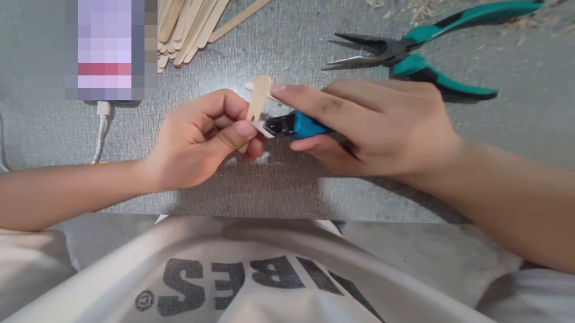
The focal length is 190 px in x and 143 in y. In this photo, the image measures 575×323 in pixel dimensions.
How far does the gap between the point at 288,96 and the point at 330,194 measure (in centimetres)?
16.6

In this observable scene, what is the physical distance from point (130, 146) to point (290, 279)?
0.798 ft

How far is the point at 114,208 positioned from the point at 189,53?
0.27m

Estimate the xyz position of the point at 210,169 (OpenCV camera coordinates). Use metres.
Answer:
(-0.055, 0.008, 0.140)

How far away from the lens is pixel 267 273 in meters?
0.19

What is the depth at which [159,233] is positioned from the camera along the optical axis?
0.609ft

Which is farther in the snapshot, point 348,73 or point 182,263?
point 348,73

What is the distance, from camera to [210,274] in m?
0.18

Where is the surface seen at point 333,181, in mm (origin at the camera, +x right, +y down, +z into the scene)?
(46, 31, 264)

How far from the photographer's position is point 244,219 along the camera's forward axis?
293 mm

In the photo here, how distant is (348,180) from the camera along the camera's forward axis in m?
0.27

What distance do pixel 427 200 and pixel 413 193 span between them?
0.02 metres

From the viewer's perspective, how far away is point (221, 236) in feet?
0.81

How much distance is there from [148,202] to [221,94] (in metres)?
0.20

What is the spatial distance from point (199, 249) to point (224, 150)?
6.65 inches

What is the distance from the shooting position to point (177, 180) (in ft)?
0.45

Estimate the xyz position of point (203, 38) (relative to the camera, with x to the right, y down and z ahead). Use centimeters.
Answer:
(-8.2, -17.2, 18.6)

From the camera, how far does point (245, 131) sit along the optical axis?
144mm

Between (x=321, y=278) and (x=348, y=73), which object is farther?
(x=348, y=73)

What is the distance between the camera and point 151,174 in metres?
0.13
